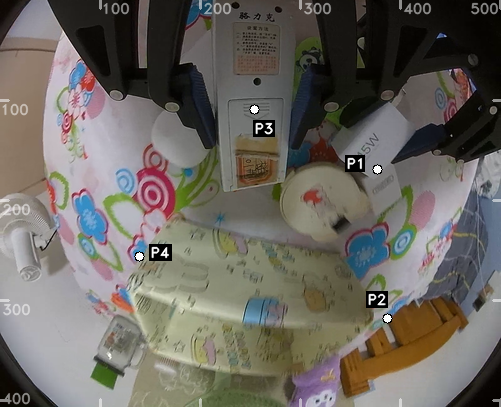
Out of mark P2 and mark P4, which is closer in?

Mark P4.

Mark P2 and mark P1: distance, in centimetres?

40.1 centimetres.

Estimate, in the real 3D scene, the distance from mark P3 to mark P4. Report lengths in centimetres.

23.0 centimetres.

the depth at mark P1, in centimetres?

12.6 centimetres.

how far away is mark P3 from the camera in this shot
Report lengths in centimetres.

9.8 centimetres.

